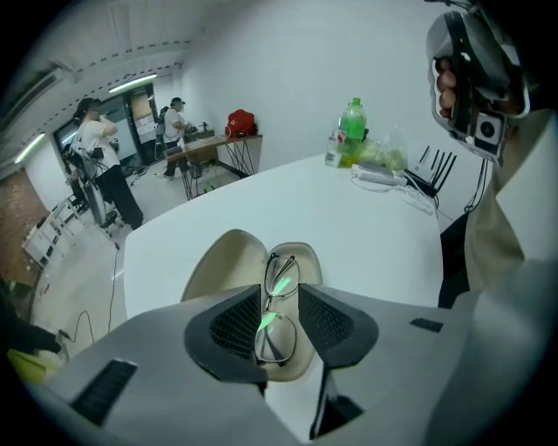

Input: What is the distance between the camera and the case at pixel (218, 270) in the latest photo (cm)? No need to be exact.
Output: 16 cm
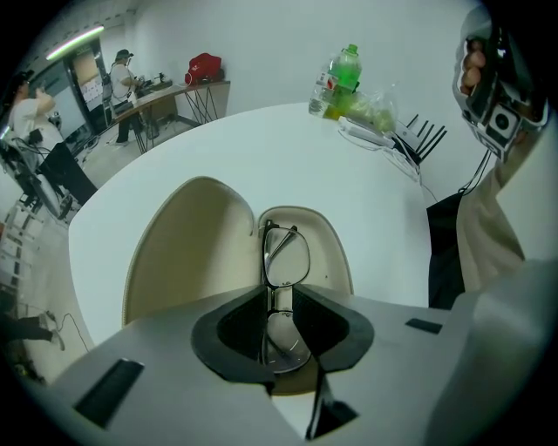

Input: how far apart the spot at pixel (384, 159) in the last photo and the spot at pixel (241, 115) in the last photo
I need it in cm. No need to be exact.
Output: 45 cm
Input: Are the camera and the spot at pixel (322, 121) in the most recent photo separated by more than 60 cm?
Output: no
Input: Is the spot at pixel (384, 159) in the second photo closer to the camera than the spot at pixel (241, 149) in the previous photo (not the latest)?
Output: yes
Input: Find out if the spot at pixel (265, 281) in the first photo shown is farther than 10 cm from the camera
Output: yes
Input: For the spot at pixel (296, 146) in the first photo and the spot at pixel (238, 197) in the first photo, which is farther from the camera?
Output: the spot at pixel (296, 146) in the first photo
